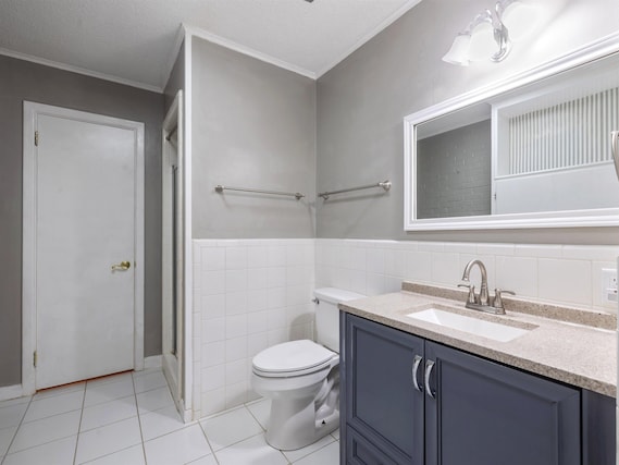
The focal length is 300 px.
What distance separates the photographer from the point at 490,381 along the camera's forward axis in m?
0.86

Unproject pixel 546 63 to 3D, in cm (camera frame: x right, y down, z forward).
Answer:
(93, -66, 117)

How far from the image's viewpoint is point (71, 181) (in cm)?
230

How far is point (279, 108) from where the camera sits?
2.27 metres

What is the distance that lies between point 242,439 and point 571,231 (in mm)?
1883

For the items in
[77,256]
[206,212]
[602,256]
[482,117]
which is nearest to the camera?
[602,256]

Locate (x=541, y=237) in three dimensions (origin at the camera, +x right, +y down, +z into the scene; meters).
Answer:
(0.93, 0.02, 1.20)

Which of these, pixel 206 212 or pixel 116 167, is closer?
pixel 206 212

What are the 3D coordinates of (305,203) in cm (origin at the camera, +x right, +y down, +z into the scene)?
(-3, -23, 239)

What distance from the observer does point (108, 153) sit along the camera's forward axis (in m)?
2.43

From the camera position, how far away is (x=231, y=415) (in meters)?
1.94

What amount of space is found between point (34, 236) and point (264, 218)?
165cm

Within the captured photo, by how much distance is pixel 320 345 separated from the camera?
6.25 ft

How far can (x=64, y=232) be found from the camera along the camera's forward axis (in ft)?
7.50

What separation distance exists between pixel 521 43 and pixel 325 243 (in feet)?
5.13

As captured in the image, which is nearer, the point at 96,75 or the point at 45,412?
the point at 45,412

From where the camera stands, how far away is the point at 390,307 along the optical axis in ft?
4.37

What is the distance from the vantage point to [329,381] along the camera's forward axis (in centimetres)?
189

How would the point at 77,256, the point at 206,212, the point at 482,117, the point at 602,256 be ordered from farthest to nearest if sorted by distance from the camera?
the point at 77,256 → the point at 206,212 → the point at 482,117 → the point at 602,256

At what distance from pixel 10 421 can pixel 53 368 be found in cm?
41

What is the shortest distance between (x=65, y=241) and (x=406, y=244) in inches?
96.1

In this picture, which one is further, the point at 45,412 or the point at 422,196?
the point at 45,412

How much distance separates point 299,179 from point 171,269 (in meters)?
1.35
